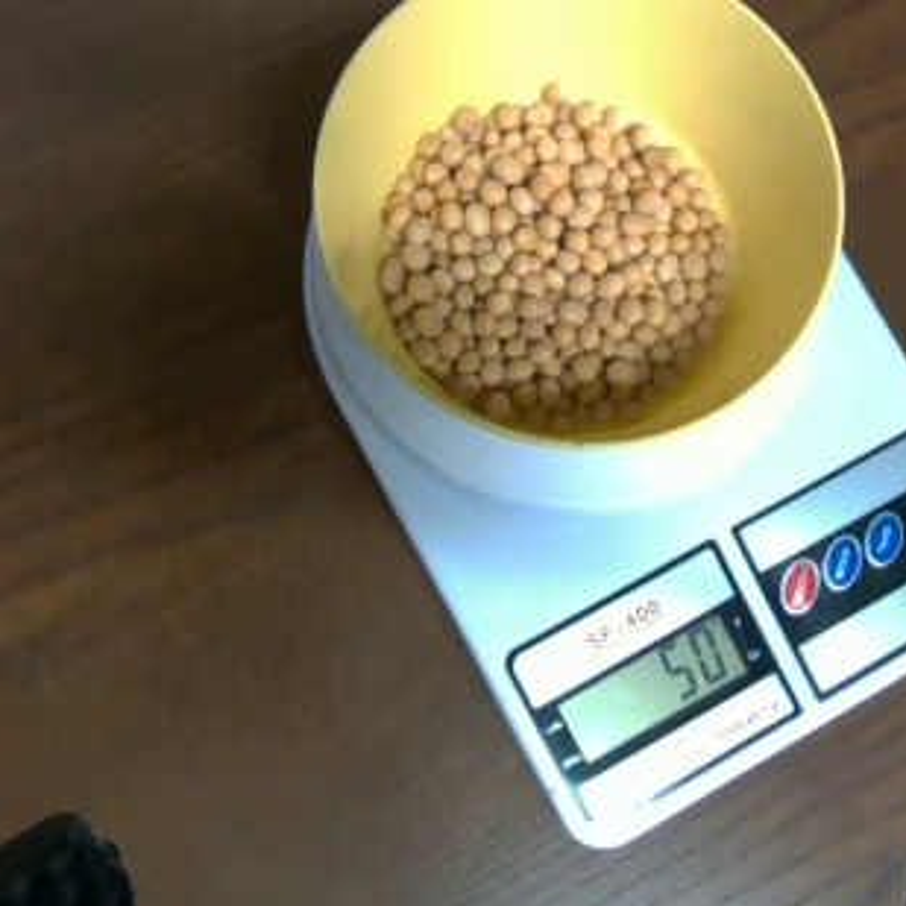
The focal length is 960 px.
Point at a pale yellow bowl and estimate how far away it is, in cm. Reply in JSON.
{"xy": [678, 60], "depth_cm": 23.7}
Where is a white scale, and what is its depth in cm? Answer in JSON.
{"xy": [684, 625], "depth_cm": 26.3}
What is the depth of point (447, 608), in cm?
26.0
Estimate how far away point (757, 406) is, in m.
0.255
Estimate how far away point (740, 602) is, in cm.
26.5
